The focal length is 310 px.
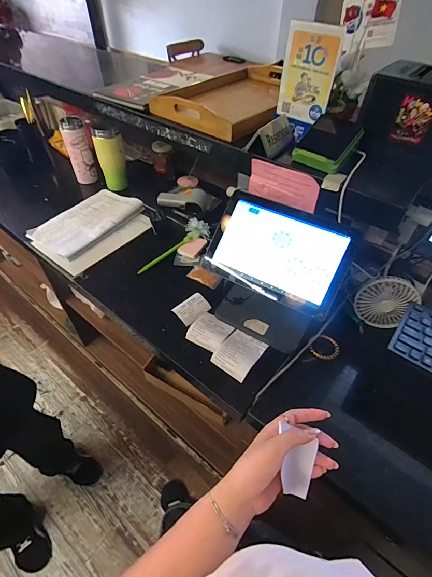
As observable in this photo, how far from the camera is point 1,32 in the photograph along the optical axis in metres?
1.37

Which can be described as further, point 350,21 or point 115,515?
point 115,515

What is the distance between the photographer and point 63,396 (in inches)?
57.90

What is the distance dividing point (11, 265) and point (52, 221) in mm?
1174

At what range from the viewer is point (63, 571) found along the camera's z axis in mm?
1056

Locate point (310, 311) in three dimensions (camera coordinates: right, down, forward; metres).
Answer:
(0.165, 0.040, 0.540)

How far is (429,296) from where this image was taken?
73.0 cm

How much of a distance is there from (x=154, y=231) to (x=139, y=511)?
1052 millimetres

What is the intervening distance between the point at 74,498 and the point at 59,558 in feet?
0.58

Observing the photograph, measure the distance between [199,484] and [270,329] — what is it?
92.3 cm

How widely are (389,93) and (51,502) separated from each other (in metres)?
1.61

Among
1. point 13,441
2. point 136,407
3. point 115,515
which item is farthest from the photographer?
point 136,407

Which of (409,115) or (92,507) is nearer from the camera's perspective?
(409,115)

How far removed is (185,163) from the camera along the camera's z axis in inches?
42.20

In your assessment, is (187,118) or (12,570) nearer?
(187,118)

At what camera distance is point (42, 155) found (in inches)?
51.00

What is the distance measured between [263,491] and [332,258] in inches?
14.23

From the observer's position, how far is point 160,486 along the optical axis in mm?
1230

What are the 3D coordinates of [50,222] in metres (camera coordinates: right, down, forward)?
(-0.487, -0.194, 0.908)

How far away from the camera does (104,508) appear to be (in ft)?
3.86

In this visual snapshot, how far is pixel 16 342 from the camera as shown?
64.78 inches

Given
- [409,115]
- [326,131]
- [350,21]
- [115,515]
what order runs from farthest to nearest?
[115,515] → [326,131] → [350,21] → [409,115]

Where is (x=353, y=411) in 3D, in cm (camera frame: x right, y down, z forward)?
(29.0, 25.9, 65.2)
